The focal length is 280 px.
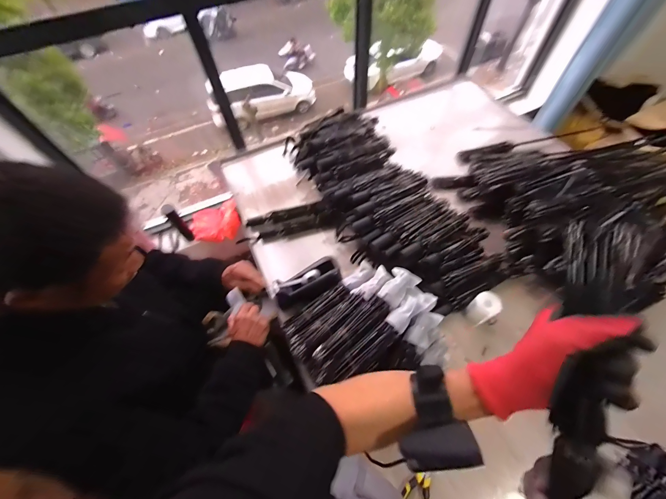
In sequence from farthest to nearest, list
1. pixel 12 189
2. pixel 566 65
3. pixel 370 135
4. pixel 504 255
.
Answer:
pixel 566 65, pixel 370 135, pixel 504 255, pixel 12 189

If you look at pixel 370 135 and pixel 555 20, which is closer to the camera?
pixel 370 135

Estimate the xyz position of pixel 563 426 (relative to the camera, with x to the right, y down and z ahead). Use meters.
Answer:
(0.210, 0.162, 0.260)

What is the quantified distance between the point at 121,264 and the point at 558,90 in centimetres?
223.4

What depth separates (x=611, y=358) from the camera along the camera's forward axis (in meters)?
0.24

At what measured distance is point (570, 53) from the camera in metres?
1.64

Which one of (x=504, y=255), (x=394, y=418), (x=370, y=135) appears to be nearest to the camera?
(x=394, y=418)

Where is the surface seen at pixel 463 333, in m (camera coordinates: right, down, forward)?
(0.385, 0.248, 0.838)

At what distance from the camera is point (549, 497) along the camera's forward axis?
0.881 ft

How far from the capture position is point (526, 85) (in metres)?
1.84

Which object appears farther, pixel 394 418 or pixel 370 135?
pixel 370 135

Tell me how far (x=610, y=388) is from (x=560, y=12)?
2.18 metres

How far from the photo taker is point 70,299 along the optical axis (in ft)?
1.30

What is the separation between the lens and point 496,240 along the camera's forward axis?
2.879 ft

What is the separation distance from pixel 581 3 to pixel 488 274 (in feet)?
5.82

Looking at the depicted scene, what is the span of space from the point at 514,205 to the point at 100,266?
99.7 centimetres

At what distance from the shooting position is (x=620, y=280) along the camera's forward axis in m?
0.66

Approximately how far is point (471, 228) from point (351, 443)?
748mm

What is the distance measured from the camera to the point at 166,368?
661mm

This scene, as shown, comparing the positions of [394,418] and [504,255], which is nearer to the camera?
[394,418]

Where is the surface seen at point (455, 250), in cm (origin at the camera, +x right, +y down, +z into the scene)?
(34.8, 0.3, 80.8)

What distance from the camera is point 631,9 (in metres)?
1.26

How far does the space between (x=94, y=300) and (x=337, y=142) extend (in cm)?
79.3
